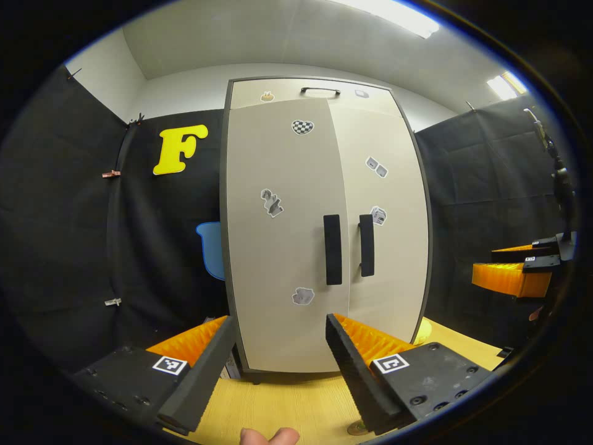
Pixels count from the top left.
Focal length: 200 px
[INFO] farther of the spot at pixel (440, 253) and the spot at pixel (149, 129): spot at pixel (440, 253)
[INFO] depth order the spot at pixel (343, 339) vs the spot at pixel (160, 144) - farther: spot at pixel (160, 144)
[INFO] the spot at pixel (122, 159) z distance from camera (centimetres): 73.3
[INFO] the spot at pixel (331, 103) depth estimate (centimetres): 47.3
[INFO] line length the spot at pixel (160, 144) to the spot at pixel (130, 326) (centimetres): 117.8
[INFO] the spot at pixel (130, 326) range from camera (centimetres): 63.0
